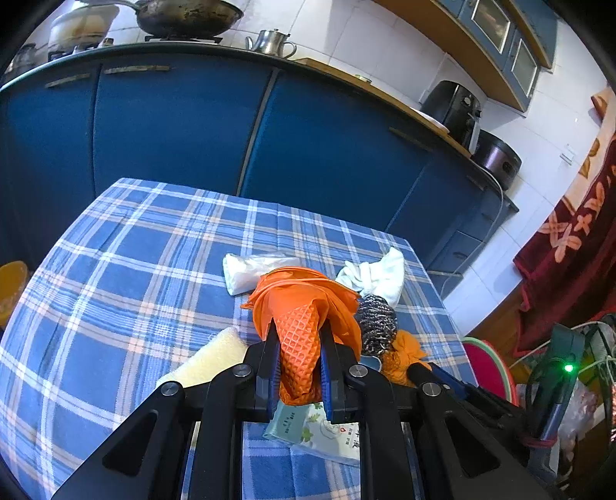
Q1. What depth does the camera see the black air fryer at 455,109 at? Use millimetres. Number only.
A1. 618

Q2. How far into the scene is the checked tablecloth at 114,250, counting from the camera? Use millimetres. Number only.
A2. 196

Q3. Depth of pixel 192,394 from the viewer? Use millimetres. Number only.
A3. 67

Q4. Could you work out the distance between the checked tablecloth at 114,250 and the black air fryer at 455,109? Use millimetres. Number only.
A4. 1052

Q5. Note to self: check how much farther pixel 465,381 is from the camera than pixel 478,390. Use millimetres. Number only.
A5. 70

Q6. From where the camera is, is pixel 148,325 the more distant one compared to pixel 160,288? True or false?
A6. false

Q7. How far off is pixel 434,227 from whoever took this picture? Use millimetres. Number only.
A7. 775

Q8. Guess how far pixel 225,377 is from the lens. Use millimetres. Number only.
A8. 72

